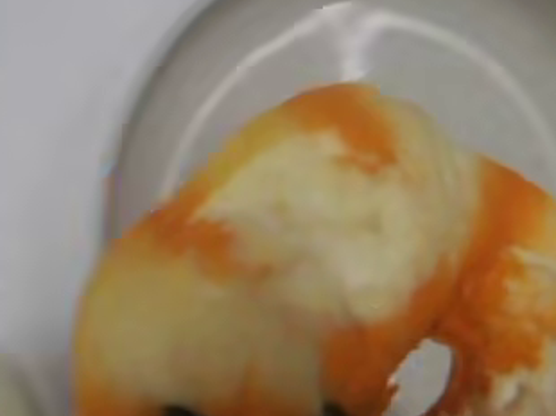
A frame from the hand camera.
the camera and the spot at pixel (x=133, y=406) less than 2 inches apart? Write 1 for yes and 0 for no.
0
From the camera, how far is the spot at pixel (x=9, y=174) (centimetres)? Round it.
About 27 centimetres
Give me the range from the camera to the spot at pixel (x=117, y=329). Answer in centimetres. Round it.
About 12 centimetres
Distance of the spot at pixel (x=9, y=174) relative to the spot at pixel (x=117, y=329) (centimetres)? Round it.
About 17 centimetres
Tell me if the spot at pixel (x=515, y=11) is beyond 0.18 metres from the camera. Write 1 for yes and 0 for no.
1
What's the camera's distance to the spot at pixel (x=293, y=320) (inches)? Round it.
About 5 inches
